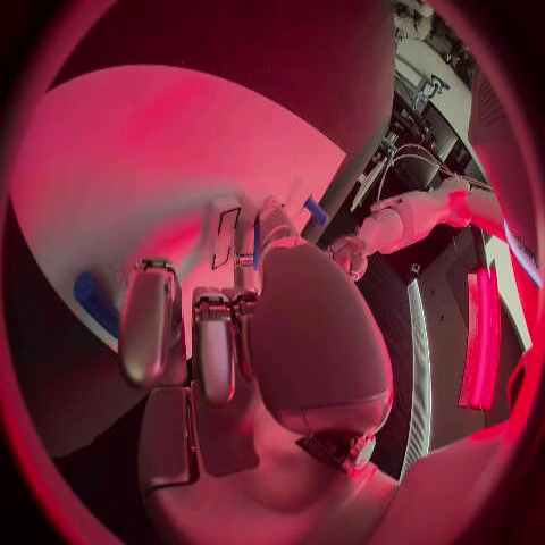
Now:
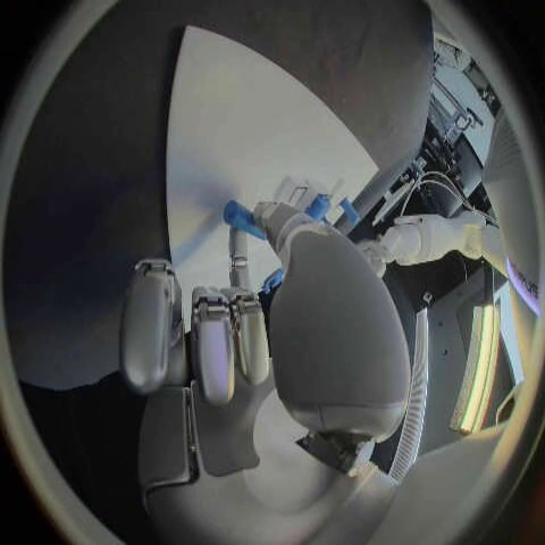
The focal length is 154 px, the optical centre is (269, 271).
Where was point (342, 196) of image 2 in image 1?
[305, 196]
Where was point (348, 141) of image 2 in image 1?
[291, 130]
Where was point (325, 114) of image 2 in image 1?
[234, 100]
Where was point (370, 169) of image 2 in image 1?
[337, 156]
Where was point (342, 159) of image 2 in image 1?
[290, 156]
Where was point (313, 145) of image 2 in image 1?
[232, 152]
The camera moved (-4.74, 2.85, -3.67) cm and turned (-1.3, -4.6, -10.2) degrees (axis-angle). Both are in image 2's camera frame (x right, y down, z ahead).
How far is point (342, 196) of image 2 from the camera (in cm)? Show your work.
Match in image 1: (305, 196)
Lens distortion: too large to triangulate
Depth by eye ~ 26.4 cm
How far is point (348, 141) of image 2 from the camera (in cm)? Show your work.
Match in image 1: (291, 130)
Lens distortion: too large to triangulate
Depth by eye ~ 14.4 cm
